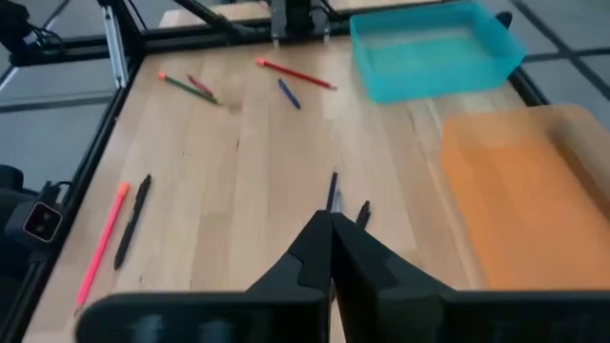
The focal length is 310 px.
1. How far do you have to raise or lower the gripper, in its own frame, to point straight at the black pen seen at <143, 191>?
Down 0.133 m.
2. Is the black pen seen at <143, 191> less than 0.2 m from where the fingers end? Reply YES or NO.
NO.
